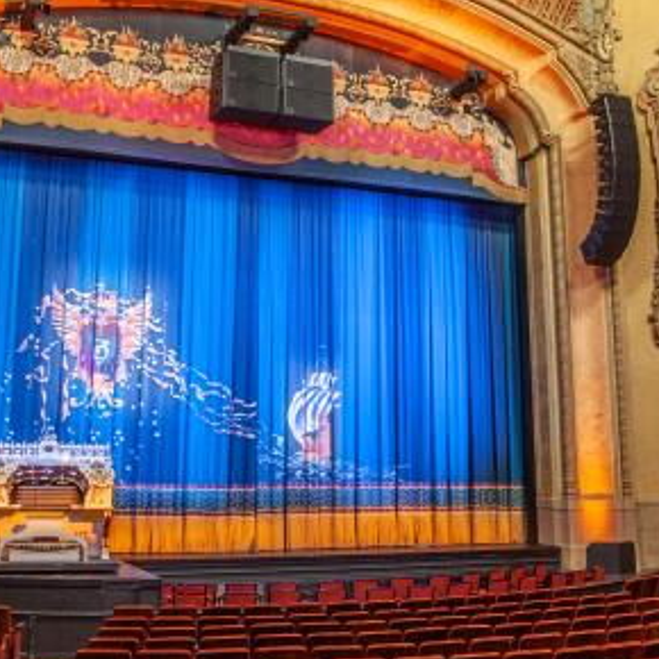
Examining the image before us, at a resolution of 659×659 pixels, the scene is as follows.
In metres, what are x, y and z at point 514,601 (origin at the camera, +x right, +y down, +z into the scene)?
(1.48, 2.17, 8.56)

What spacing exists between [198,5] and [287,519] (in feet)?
23.0

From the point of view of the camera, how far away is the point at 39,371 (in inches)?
518

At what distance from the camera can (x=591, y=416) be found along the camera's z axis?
14256mm

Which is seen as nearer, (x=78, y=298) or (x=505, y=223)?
(x=78, y=298)

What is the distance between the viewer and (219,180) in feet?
48.5

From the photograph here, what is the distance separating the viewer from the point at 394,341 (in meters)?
15.4

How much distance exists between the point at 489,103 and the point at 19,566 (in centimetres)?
936

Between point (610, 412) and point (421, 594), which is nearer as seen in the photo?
point (421, 594)

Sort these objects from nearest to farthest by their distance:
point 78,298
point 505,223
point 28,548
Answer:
point 28,548
point 78,298
point 505,223

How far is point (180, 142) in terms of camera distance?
13479mm

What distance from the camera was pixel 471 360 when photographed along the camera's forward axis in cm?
1569

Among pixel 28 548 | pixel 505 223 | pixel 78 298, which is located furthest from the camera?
pixel 505 223

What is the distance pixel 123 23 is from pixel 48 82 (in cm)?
136

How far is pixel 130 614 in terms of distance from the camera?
25.9 ft

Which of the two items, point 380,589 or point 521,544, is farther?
point 521,544

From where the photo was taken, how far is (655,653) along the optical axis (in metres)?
5.67

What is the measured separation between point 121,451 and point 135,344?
1.42m

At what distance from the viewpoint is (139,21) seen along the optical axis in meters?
13.6

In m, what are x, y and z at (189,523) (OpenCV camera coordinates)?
(-1.83, 2.50, 13.63)

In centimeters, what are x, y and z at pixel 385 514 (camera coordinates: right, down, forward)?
(76, 255, 1467)

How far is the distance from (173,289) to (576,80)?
6.48m

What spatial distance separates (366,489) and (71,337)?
4.59 m
